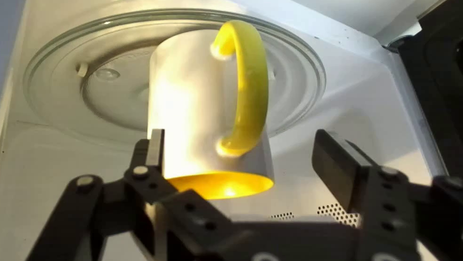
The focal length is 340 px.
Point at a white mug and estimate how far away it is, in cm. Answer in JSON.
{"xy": [209, 77], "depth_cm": 21.4}
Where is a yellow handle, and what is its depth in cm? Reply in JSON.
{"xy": [238, 40], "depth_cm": 17.7}
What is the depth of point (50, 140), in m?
0.392
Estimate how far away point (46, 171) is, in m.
0.388
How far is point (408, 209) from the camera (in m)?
0.097
